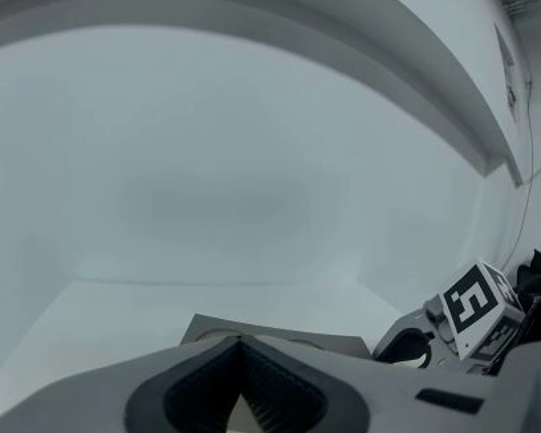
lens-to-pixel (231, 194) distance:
42 centimetres.
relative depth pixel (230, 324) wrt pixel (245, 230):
-21 centimetres.
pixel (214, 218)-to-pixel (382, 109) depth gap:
11 centimetres.
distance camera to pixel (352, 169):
52 centimetres.
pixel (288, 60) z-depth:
40 centimetres.
